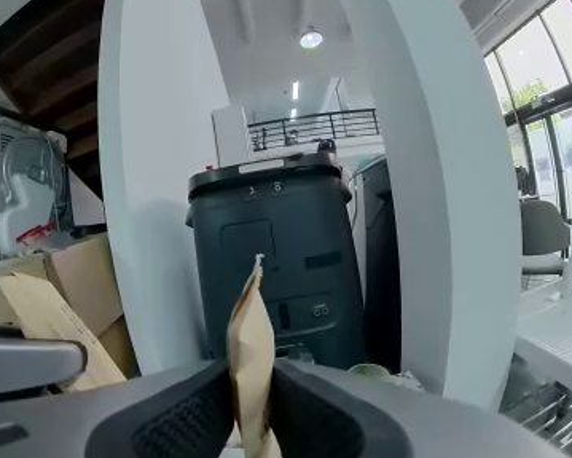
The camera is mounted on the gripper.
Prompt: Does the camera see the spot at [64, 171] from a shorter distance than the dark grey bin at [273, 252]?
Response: no

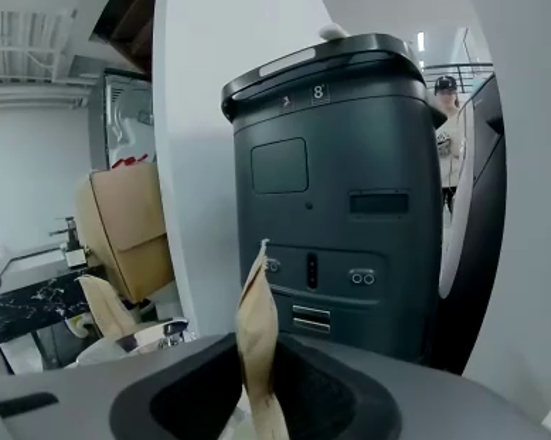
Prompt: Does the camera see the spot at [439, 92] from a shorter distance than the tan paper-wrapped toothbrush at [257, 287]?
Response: no

